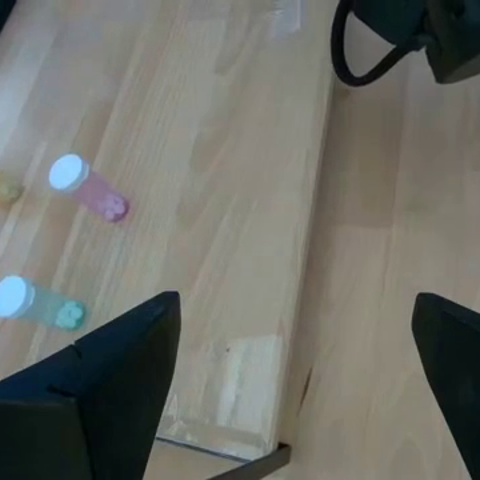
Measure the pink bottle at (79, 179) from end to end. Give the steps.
True size ≈ 6.6 cm
Endpoints: (53, 164), (128, 208)
Size in pixels = √((128 − 53)² + (208 − 164)²) = 87 px
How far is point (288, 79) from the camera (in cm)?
34.7
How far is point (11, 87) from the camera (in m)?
0.520
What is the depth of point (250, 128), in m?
0.339
